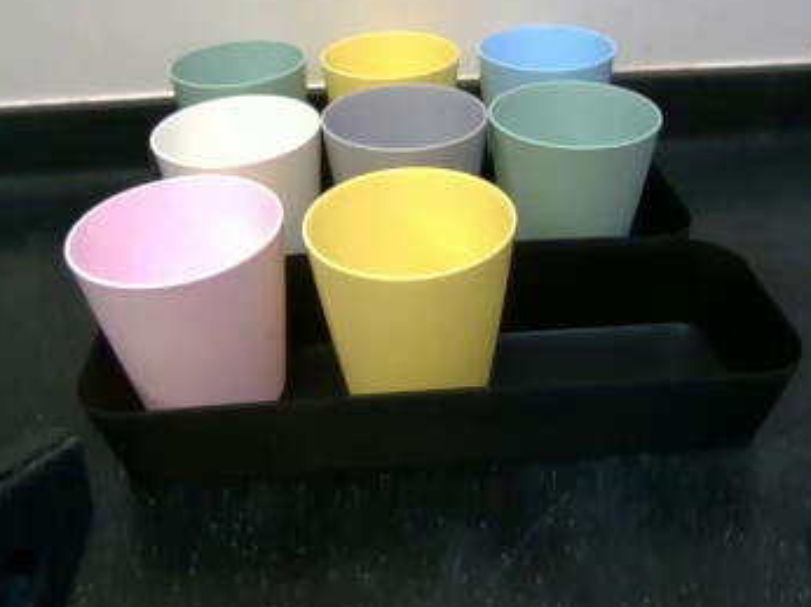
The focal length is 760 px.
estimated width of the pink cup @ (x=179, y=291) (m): 0.067
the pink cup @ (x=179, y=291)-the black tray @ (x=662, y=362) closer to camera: pink cup
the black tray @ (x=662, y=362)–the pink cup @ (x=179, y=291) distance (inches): 8.1
